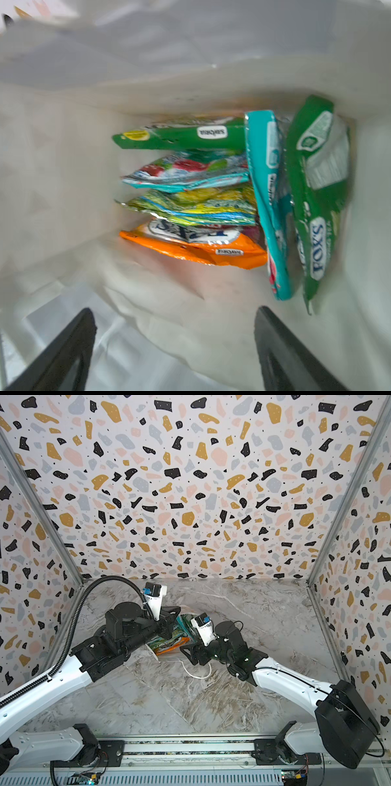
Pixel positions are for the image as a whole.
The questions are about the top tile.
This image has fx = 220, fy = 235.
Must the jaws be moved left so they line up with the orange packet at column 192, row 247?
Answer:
no
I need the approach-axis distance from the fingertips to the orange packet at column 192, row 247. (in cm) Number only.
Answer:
10.0
